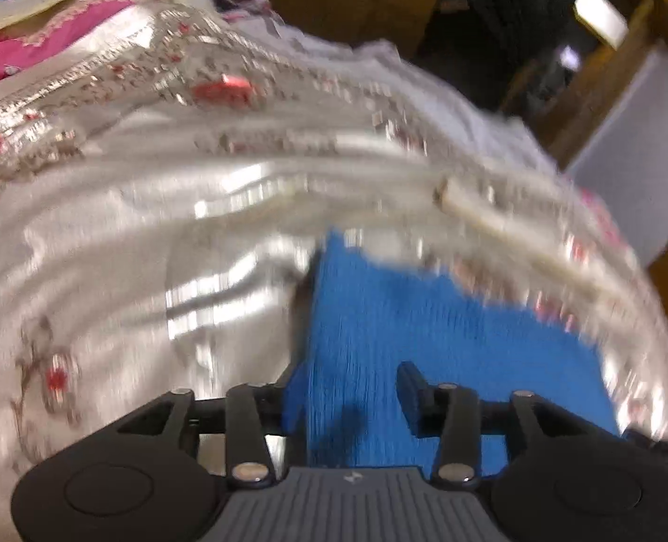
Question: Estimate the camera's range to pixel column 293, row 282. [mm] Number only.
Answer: 241

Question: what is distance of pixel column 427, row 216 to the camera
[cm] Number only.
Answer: 39.4

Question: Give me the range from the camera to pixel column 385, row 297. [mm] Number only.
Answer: 254

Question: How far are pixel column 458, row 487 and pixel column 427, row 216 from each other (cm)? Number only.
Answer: 36.6

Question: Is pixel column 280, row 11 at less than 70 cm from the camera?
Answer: Nope

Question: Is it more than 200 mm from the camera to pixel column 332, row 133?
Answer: Yep

